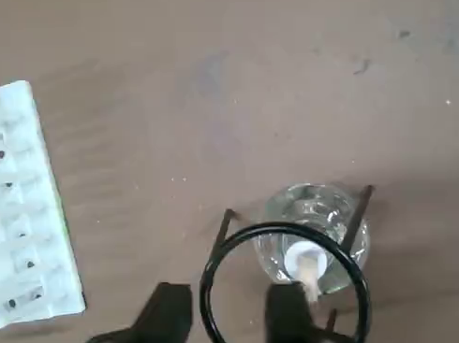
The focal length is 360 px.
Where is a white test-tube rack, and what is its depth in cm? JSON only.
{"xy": [13, 269], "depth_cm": 34.6}
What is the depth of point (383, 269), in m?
0.279
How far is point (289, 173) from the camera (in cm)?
28.6
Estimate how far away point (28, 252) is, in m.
0.342
